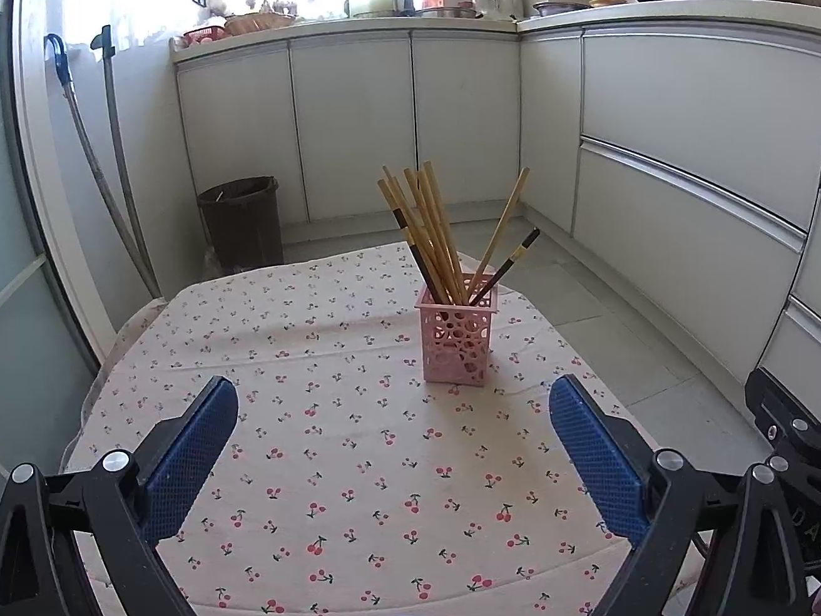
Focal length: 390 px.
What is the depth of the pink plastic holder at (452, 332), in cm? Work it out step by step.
Physical size ≈ 6.7 cm
Edges: (421, 336), (489, 336)
Size in the image = 489 - 421 = 68 px
Distance = focal length × physical size / size in the image = 390 × 6.7 / 68 = 38.4 cm
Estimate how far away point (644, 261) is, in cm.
80.6
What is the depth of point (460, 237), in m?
1.383
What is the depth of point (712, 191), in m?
0.552
